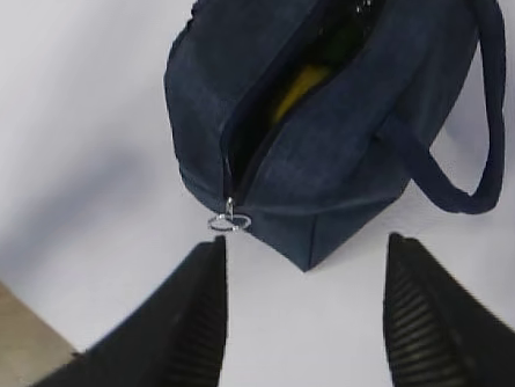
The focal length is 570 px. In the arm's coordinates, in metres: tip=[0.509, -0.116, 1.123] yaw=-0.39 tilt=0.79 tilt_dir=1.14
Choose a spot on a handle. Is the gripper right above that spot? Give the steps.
Handle: pixel (396, 134)
Where the gripper would land: (282, 348)
Error right in the image: about 0.058 m
Error up in the image: about 0.099 m
Image right, in the arm's axes = (cos(yaw), sin(yaw)) = (cos(-0.39), sin(-0.39)) = (0.925, -0.380)
Image up, in the arm's axes = (-sin(yaw), cos(yaw)) = (0.380, 0.925)
Move = error right * image right + error up * image up = 0.058 * (0.925, -0.380) + 0.099 * (0.380, 0.925) = (0.091, 0.070) m
Goal = tip + move = (0.509, -0.116) + (0.091, 0.070) = (0.600, -0.046) m
Distance to move = sqrt(0.091^2 + 0.070^2) = 0.115 m
Lined up (within 0.02 m)? 0.115 >= 0.02, so no
